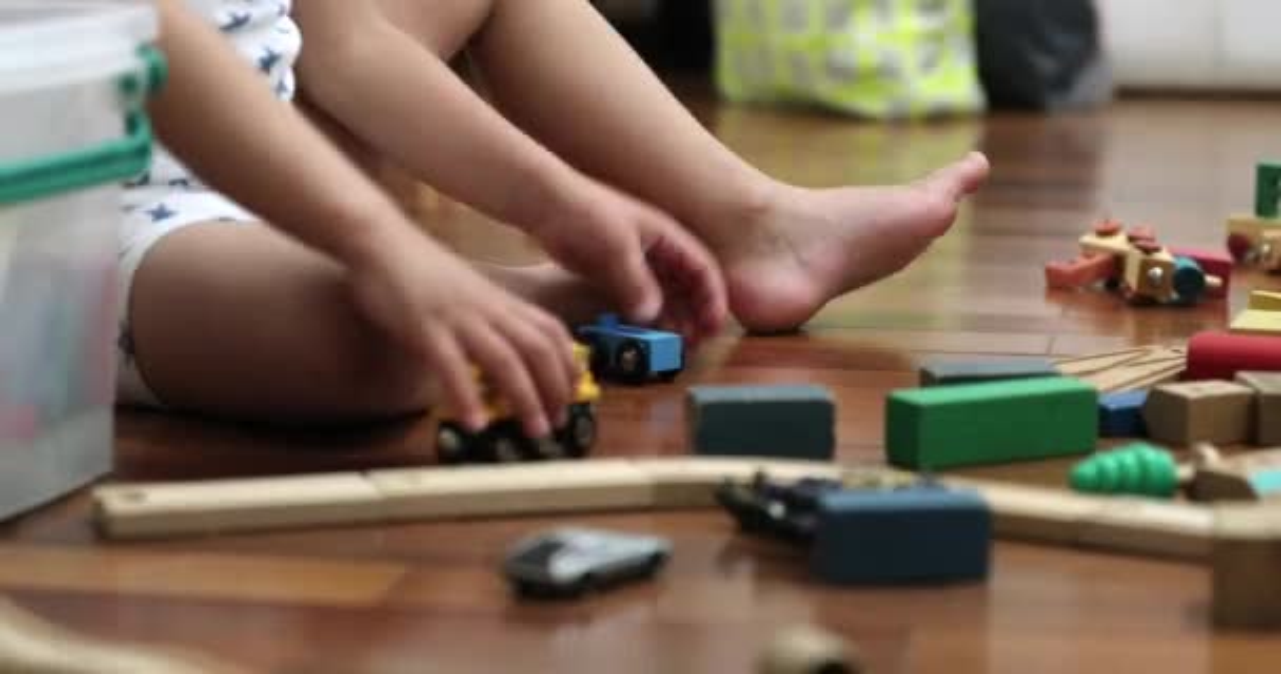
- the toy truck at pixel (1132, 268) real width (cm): 4
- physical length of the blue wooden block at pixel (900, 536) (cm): 7
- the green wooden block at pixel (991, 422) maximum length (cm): 10
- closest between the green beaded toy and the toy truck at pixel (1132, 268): green beaded toy
